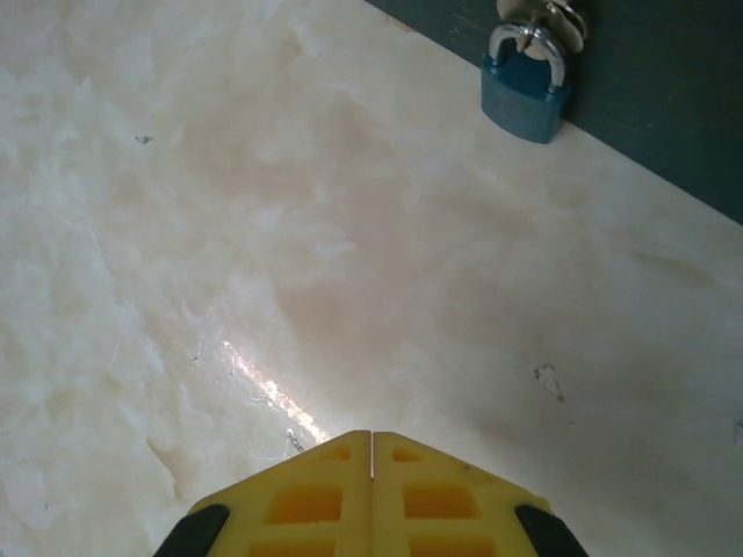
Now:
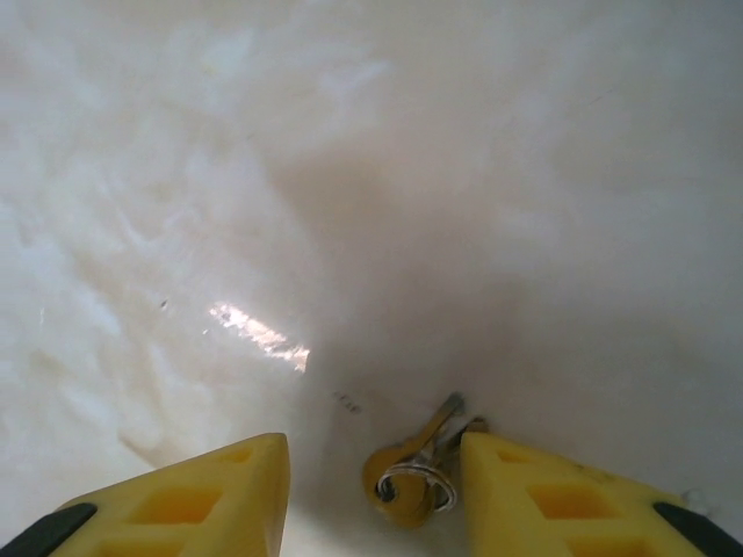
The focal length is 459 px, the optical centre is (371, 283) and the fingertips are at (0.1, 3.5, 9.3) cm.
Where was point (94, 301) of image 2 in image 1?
[152, 348]
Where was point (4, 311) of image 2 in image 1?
[92, 343]
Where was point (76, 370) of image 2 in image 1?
[129, 391]
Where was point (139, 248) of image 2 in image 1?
[188, 321]
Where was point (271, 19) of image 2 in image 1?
[294, 203]
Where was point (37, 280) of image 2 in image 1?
[119, 327]
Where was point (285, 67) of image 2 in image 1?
[297, 233]
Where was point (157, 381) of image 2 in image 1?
[180, 407]
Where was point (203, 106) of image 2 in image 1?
[245, 245]
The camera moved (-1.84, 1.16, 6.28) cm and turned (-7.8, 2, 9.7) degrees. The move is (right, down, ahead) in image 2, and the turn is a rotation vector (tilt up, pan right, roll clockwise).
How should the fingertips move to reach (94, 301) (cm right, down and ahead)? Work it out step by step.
In image 1: (152, 348)
Lens distortion: small
Corrected for the turn = (152, 348) rotated by (7.8, -2, -9.7) degrees = (145, 323)
Parallax in x = 145 - 94 = 51 px
Pixels from centre = 145 - 371 = -226 px
Depth = (focal length * move right - pixels from centre * move ahead) / parallax = (459 * (-1.84) - (-226) * 6.28) / 51 = (-844.56 - (-1419.28)) / 51 = 574.72 / 51 = 11.3 cm
Right of the camera = (x - centre x) * depth / focal length = (94 - 371) * 11.3 / 459 = -6.8 cm
Down from the camera = (y - centre y) * depth / focal length = (301 - 283) * 11.3 / 459 = 0.4 cm
From the fingertips = (right, down, depth) - fingertips = (-6.8, 0.4, 11.3) - (0.1, 3.5, 9.3) = (-6.9, -3.1, 2.0) cm
If I closed now, would that point be between the fingertips? no
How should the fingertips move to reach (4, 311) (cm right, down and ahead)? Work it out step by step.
In image 1: (92, 343)
Lens distortion: small
Corrected for the turn = (92, 343) rotated by (7.8, -2, -9.7) degrees = (83, 329)
Parallax in x = 83 - 4 = 79 px
Pixels from centre = 83 - 371 = -288 px
Depth = (focal length * move right - pixels from centre * move ahead) / parallax = (459 * (-1.84) - (-288) * 6.28) / 79 = (-844.56 - (-1808.64)) / 79 = 964.08 / 79 = 12.2 cm
Right of the camera: about -9.9 cm
Down from the camera: about 0.8 cm
From the fingertips = (right, down, depth) - fingertips = (-9.9, 0.8, 12.2) - (0.1, 3.5, 9.3) = (-10.0, -2.7, 2.9) cm
If I closed now, would that point be between the fingertips? no
